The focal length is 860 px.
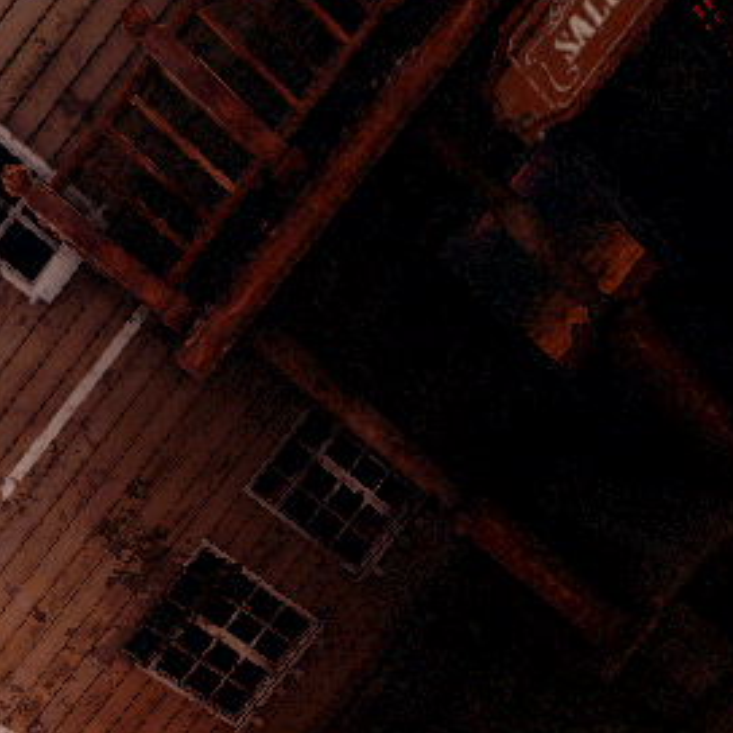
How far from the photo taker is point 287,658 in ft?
27.5

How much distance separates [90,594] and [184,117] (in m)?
4.28

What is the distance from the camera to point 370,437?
18.7 ft

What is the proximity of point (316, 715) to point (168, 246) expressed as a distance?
481 centimetres

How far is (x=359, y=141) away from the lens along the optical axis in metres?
5.01

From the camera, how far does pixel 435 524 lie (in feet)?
28.7

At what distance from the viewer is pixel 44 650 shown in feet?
25.6

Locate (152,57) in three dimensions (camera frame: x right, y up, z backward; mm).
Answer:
(-1078, 1473, -4863)

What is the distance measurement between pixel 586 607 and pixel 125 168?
5.24 metres

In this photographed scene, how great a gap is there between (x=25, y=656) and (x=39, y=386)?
252 cm

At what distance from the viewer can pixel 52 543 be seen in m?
7.79

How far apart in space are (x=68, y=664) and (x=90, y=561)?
1.04 m

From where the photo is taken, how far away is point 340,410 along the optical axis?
563 cm

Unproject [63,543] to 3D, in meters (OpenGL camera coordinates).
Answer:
(-2.79, -1.67, -7.82)

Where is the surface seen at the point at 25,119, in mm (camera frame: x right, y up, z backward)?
(-2737, 1856, -7642)

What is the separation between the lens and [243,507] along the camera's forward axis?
823 centimetres

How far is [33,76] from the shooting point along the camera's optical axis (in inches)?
301
